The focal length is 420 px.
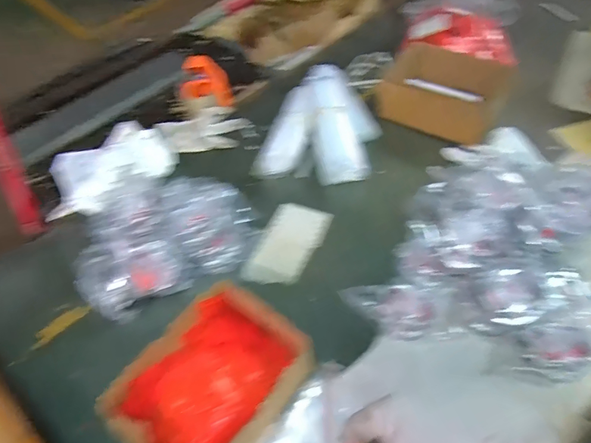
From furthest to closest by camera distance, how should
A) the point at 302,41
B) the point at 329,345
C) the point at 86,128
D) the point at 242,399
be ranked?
the point at 302,41, the point at 86,128, the point at 329,345, the point at 242,399

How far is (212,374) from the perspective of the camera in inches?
20.28

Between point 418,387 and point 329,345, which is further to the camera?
point 329,345

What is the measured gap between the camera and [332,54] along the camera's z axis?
3.497 feet

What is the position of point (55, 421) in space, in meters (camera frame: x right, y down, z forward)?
(-0.330, 0.274, 0.578)

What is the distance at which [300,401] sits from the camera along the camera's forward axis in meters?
0.517

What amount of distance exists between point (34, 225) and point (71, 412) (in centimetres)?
34.0

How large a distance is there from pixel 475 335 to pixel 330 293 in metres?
0.206

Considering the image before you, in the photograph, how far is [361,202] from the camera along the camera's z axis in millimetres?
713

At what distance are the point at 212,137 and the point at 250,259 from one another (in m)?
0.293

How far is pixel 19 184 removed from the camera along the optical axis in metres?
0.719

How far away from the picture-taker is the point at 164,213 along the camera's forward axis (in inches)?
25.76

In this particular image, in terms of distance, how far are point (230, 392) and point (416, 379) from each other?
0.236m

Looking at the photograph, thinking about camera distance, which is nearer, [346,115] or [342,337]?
[342,337]

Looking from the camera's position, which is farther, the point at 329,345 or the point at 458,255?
the point at 329,345

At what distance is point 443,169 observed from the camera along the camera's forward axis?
0.704 m

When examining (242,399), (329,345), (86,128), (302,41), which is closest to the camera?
(242,399)

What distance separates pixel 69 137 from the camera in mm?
947

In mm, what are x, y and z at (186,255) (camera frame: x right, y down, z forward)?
(-166, 51, 643)

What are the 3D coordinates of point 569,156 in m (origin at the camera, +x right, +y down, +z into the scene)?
(0.467, -0.111, 0.718)

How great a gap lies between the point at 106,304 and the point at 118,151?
31.5 centimetres

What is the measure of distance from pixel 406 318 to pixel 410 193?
0.701ft

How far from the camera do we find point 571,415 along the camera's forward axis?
477mm
